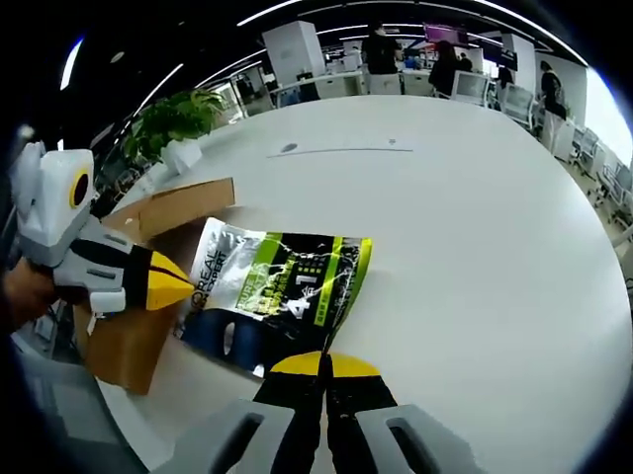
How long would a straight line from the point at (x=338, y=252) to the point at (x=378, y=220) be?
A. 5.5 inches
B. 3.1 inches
B.
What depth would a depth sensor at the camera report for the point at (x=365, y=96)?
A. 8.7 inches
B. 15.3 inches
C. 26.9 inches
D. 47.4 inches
C.
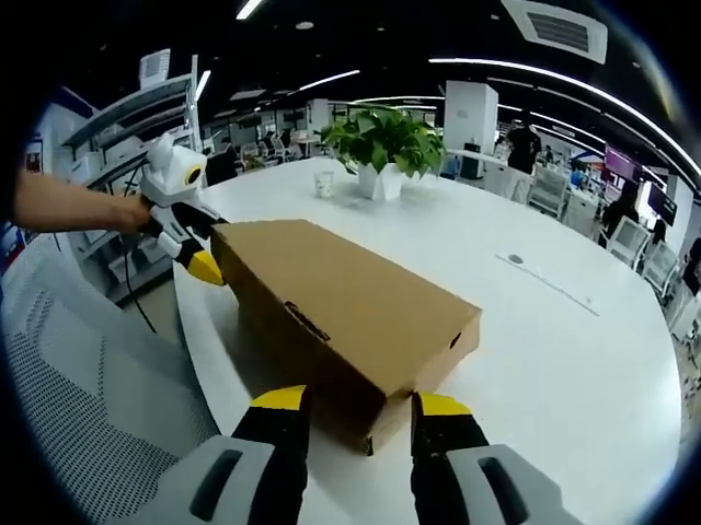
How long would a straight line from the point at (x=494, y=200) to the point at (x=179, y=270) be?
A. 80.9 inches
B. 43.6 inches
B.
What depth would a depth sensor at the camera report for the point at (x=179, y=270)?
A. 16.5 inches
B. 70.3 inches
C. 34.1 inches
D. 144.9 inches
A.
